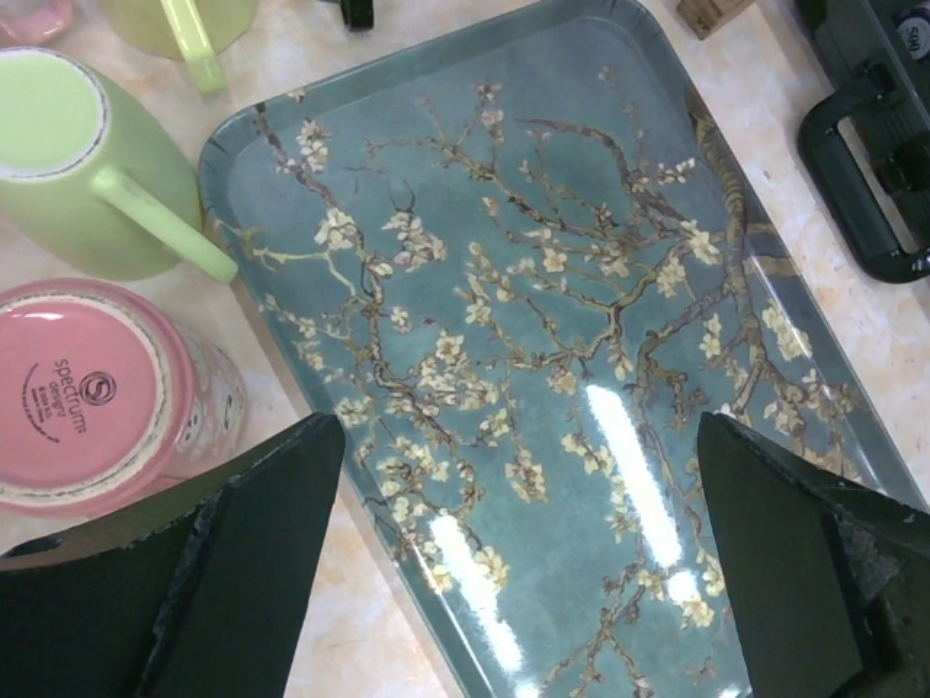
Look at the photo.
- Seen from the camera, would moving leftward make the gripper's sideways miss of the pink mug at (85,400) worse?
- no
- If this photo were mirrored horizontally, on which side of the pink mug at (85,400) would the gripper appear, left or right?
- left
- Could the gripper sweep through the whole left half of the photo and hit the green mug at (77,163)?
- yes
